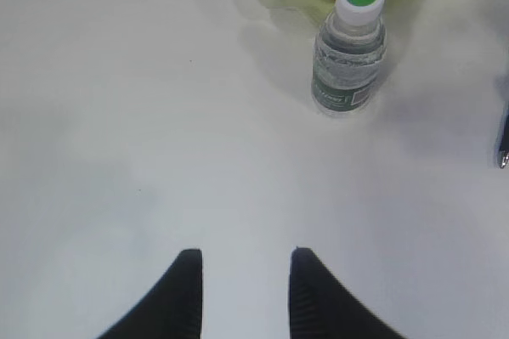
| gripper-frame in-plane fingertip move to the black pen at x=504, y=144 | Right: 10in, down: 2in. |
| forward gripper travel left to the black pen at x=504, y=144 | 11in. |
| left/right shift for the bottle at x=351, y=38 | Right: 3in. |
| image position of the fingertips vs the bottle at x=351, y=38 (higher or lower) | Lower. |
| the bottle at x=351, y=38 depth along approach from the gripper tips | 9in. |
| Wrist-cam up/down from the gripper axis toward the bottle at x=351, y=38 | Up. |
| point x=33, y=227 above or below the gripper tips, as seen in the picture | Above. |
